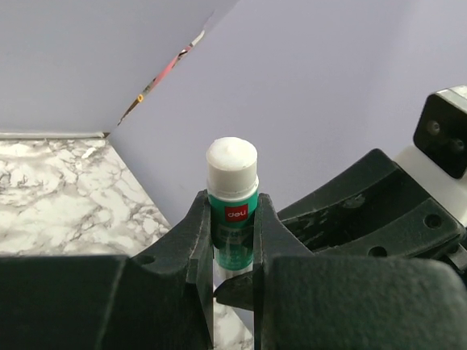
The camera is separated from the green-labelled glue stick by 108 millimetres.
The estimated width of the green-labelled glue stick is 18 millimetres.
